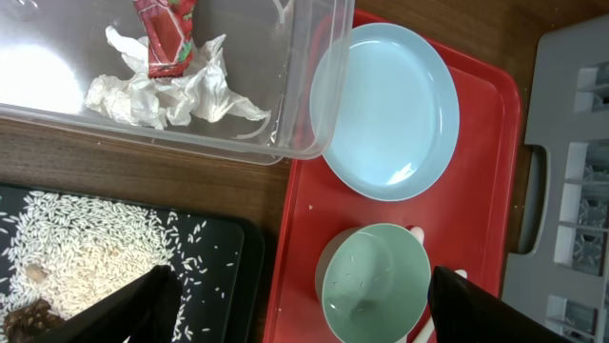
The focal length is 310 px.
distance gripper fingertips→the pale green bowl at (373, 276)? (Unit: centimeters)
26.2cm
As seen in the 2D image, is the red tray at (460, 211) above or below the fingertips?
above
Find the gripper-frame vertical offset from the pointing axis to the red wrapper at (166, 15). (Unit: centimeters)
7.7cm up
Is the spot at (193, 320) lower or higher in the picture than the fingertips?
lower
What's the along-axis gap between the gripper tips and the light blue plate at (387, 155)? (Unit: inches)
9.6in
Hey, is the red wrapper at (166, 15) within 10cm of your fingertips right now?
no
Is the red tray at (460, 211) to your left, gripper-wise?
no
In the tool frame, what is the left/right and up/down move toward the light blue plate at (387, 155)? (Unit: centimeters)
9.1cm to the right and 6.1cm down
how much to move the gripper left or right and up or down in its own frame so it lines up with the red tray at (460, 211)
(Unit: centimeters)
19.2cm to the right and 13.9cm down
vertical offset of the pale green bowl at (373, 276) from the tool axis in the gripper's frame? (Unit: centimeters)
17.6cm down
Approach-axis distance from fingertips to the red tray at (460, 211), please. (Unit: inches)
9.9in
